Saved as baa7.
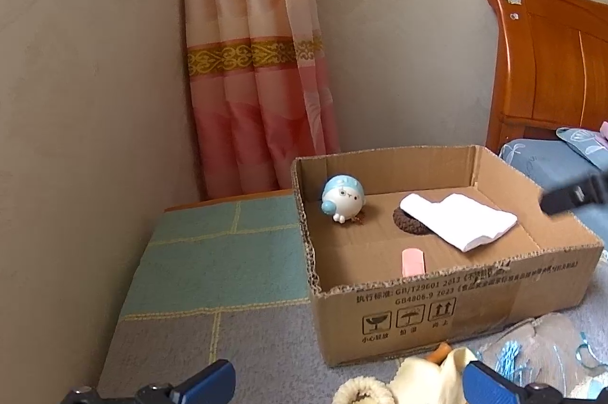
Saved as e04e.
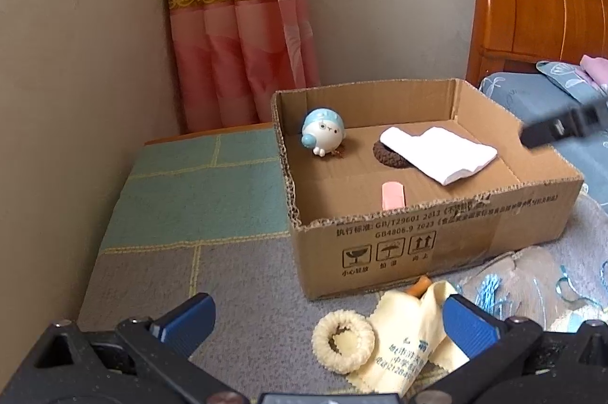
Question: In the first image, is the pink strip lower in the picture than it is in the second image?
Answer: yes

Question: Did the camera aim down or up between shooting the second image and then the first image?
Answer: up

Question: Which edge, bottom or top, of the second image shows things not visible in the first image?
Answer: bottom

